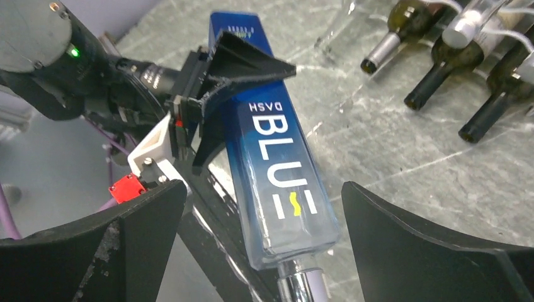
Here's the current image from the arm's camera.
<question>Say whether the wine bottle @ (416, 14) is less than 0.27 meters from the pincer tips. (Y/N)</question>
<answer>N</answer>
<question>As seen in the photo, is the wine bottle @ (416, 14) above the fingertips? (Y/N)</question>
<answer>Y</answer>
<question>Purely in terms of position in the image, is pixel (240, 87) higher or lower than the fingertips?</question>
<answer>higher</answer>
